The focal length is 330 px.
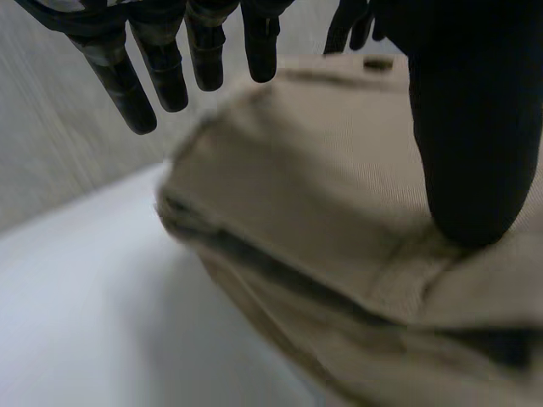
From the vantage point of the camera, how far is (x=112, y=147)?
51.9 cm

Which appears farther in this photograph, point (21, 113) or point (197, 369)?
point (21, 113)

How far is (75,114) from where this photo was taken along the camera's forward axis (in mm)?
481

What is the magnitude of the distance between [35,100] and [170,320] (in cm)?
36.0

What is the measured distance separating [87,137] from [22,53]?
0.415 ft

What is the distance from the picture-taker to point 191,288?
0.361m

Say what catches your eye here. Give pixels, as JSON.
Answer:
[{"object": "shorts", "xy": [322, 220]}]

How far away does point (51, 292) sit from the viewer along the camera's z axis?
0.364 m

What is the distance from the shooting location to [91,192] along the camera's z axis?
0.509 metres

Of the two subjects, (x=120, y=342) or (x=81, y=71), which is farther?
(x=81, y=71)

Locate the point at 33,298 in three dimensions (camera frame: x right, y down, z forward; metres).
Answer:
(-0.259, 0.101, 0.358)

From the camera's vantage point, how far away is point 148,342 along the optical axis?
31.2 centimetres

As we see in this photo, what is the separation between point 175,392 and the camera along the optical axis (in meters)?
0.276

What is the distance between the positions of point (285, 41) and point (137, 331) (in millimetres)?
622

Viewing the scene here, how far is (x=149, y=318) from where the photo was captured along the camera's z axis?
0.333 meters

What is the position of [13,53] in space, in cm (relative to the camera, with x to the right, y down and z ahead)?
(-33.6, -19.8, 42.8)

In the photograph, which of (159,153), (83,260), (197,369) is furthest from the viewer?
(159,153)

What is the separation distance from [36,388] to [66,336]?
1.92 inches
